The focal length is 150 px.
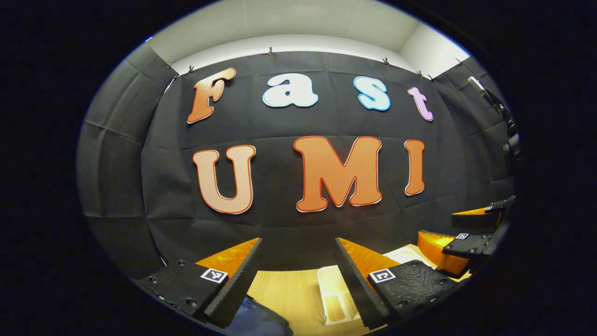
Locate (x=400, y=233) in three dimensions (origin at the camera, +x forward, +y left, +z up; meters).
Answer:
(0.569, -0.517, -0.349)

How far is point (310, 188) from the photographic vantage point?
0.537 meters

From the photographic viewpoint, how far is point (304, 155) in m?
0.527

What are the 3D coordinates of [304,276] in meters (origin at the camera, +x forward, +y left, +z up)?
(0.537, -0.030, -0.543)

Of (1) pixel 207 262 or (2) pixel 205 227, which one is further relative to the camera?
(2) pixel 205 227

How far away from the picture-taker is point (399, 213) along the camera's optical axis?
22.08 inches

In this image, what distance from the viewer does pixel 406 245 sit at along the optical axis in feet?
1.852

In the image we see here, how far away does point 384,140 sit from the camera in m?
0.559

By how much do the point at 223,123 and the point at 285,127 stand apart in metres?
0.254

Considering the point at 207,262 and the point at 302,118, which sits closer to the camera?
the point at 207,262

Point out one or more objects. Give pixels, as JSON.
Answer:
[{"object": "schoolbag", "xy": [256, 322]}, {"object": "tabletop", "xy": [289, 289]}]

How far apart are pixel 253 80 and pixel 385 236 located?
1024 millimetres

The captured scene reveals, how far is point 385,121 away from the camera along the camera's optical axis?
0.561 m

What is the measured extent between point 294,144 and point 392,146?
43.4 centimetres

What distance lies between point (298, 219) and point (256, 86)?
0.651m

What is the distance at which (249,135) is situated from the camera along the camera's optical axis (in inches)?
20.45

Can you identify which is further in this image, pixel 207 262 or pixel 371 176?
pixel 371 176

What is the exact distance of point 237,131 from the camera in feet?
1.694
